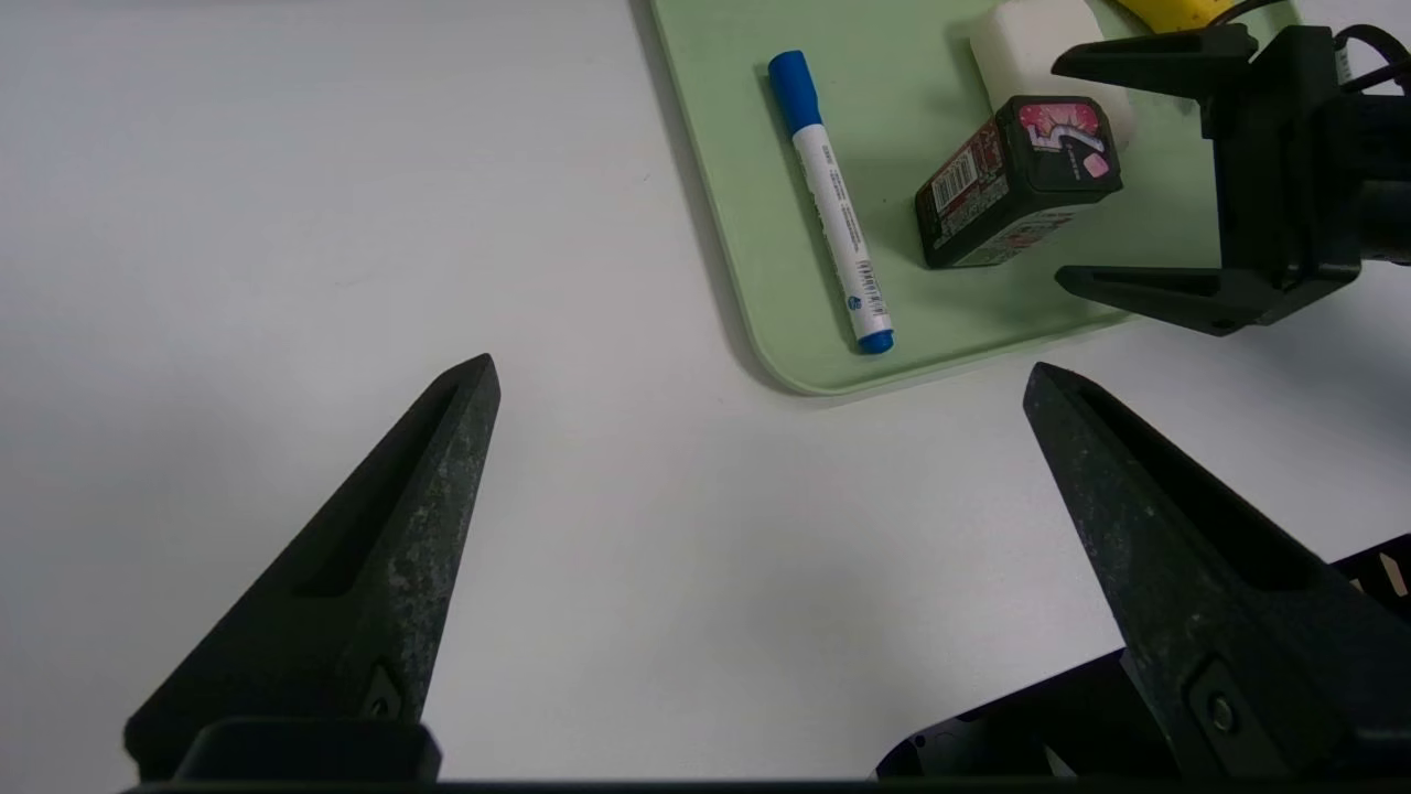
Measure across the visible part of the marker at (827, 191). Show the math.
Real span ≈ 14.5 cm
Edges: (782, 53), (881, 352)
Apparent span = √((881 − 782)² + (352 − 53)²) = 315 px
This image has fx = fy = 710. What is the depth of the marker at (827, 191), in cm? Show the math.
Distance = focal length × real span ÷ apparent span = 710 × 14.5 ÷ 315 = 32.7 cm
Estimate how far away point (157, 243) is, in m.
0.269
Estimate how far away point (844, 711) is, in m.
0.287
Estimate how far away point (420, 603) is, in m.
0.089
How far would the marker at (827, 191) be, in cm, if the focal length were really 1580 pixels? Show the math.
Distance = focal length × real span ÷ apparent span = 1580 × 14.5 ÷ 315 = 72.7 cm
